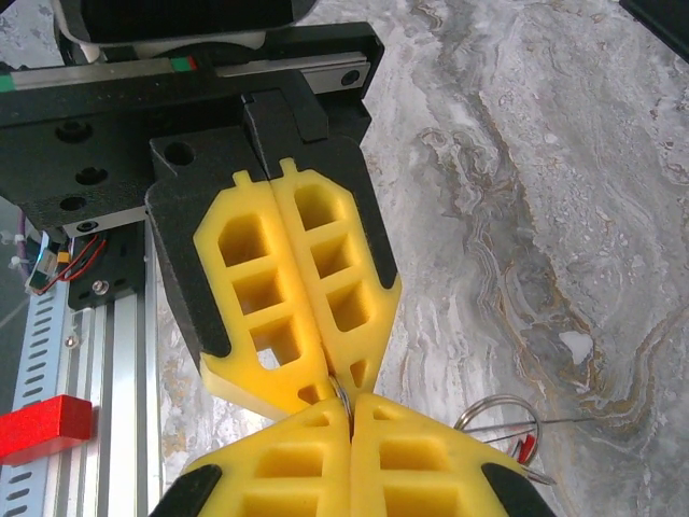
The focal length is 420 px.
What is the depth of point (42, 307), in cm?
38.6
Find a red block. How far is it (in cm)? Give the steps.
Pixel: (46, 428)
Endpoints: (36, 404), (52, 453)
Apparent size = √((52 − 36)² + (453 − 404)²) = 52 px
Actual size ≈ 3.8 cm
Distance = focal length × actual size / apparent size = 420 × 3.8 / 52 = 30.7 cm
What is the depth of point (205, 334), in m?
0.085
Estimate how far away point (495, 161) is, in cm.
35.3
